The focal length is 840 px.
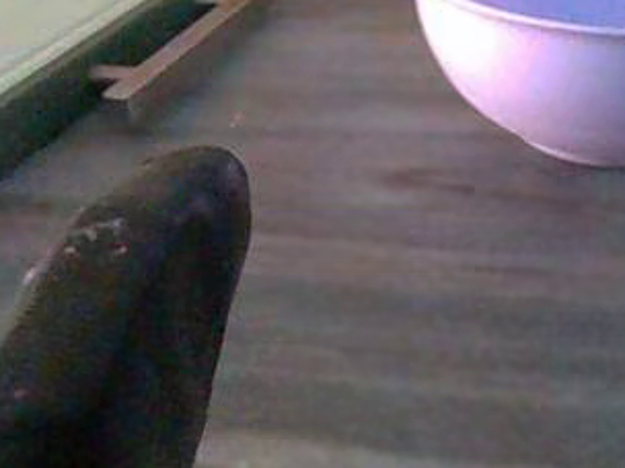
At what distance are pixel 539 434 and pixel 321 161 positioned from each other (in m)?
0.13

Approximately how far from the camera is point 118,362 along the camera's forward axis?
6.6 centimetres

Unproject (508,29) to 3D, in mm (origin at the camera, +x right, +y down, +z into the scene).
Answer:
(54, -57, 225)

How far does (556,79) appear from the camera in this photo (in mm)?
228

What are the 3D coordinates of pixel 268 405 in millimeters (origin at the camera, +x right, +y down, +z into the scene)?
(-9, 38, 197)

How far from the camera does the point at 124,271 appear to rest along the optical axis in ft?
0.23

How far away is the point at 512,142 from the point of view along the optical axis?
28.2cm

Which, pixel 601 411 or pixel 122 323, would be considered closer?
pixel 122 323

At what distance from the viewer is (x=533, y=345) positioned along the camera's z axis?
203mm

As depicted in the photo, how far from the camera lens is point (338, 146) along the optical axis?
0.960 ft

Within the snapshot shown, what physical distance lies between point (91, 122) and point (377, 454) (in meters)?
0.19

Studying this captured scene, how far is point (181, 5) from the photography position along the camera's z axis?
1.289 ft

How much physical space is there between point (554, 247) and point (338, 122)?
105mm

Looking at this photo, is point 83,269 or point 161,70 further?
point 161,70

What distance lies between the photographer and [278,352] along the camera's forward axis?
210mm

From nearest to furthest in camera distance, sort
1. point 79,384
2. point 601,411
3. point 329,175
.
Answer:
1. point 79,384
2. point 601,411
3. point 329,175

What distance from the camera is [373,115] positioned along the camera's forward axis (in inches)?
12.17

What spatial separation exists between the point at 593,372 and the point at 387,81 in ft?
0.56

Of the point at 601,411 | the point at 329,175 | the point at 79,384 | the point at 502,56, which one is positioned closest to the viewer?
the point at 79,384

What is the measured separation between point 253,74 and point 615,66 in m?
0.17

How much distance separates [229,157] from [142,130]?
0.22 metres

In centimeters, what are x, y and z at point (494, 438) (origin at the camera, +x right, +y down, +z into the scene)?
(3.9, 4.4, 18.2)
